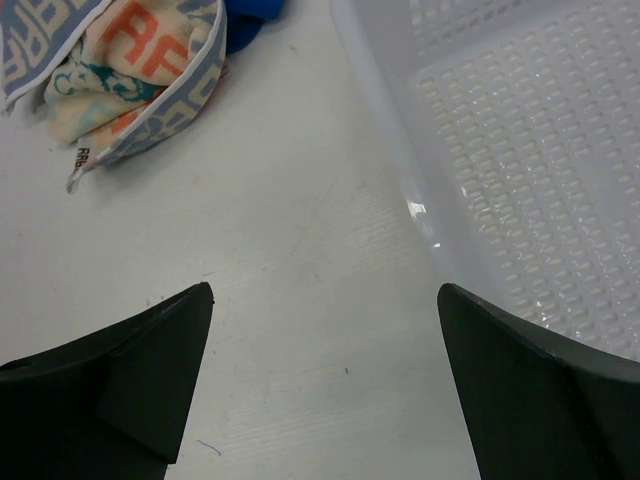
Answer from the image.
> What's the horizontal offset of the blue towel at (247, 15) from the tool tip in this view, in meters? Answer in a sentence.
In the left-right direction, the blue towel at (247, 15) is displaced from the claw by 0.067m left.
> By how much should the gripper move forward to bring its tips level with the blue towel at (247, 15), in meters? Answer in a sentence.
In the pointing direction, the distance still to close between the jaws and the blue towel at (247, 15) is 0.278m.
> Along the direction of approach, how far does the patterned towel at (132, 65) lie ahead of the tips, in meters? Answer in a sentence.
In the pointing direction, the distance still to close between the jaws and the patterned towel at (132, 65) is 0.235m.
